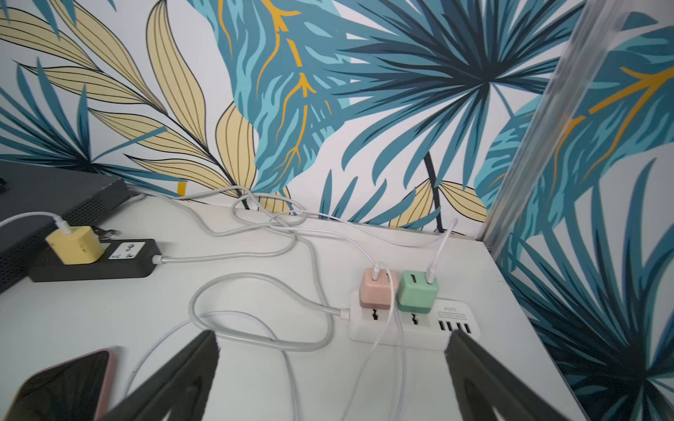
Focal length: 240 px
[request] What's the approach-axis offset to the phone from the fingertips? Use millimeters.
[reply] 69
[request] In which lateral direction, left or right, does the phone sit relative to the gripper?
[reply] left
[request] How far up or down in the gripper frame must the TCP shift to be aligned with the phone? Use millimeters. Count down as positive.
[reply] +171
